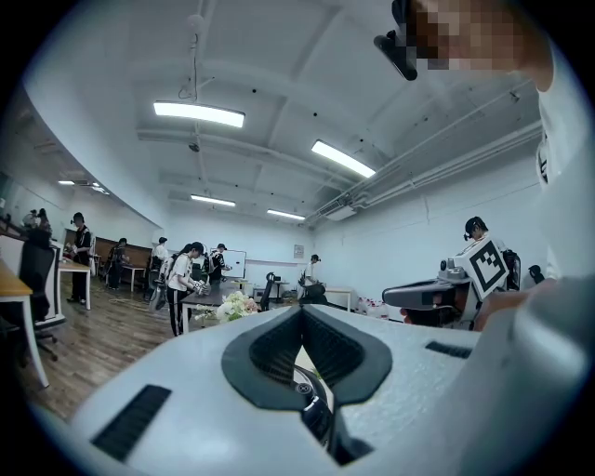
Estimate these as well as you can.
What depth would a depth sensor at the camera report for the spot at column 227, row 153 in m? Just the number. 2.49
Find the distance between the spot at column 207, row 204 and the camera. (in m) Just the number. 4.38
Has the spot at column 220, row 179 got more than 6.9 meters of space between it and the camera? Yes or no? No
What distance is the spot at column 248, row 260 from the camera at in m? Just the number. 4.90
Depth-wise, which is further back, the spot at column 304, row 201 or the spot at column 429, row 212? spot at column 304, row 201
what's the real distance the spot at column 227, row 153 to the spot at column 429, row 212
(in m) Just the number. 4.40
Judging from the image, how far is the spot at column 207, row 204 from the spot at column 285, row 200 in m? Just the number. 2.78
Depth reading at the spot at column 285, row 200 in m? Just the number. 4.63
